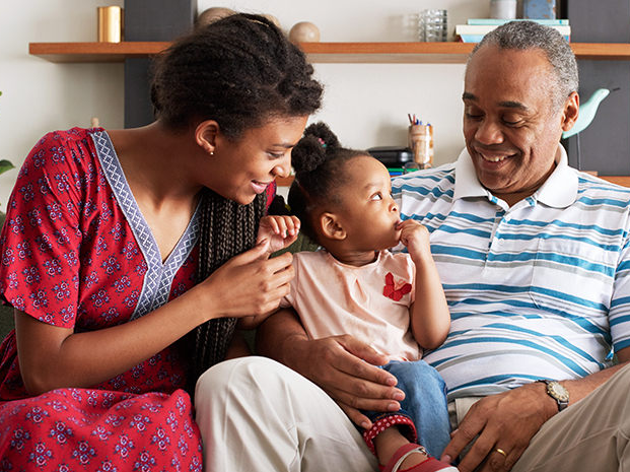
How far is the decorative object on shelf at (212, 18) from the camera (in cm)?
337.5
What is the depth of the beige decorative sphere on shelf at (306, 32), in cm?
345.9
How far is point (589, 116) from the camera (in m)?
3.35
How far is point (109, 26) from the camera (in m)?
3.45
